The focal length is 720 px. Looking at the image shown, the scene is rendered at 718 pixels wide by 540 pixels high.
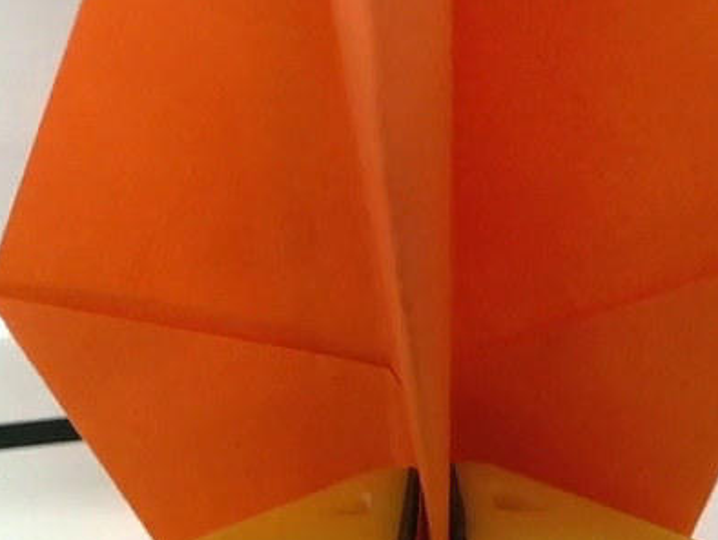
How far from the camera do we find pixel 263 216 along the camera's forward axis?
3.86 inches

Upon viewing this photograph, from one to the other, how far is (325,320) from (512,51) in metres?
0.045

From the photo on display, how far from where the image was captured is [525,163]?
0.097 m

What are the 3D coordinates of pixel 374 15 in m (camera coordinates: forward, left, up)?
(0.095, -0.002, 0.034)

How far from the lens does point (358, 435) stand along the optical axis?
99 millimetres

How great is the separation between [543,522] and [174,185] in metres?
0.062

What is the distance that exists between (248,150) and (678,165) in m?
0.059

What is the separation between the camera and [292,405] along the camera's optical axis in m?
0.099

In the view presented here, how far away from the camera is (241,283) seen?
9.8 centimetres

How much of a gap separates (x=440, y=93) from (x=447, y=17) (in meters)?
0.011

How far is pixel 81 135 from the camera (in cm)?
9.9

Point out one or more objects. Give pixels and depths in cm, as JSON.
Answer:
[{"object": "orange paper plane", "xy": [400, 157], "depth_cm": 9.6}]

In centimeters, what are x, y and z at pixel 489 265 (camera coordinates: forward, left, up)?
(9.8, -1.8, 0.1)

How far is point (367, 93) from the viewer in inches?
3.79

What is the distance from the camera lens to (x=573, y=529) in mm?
71
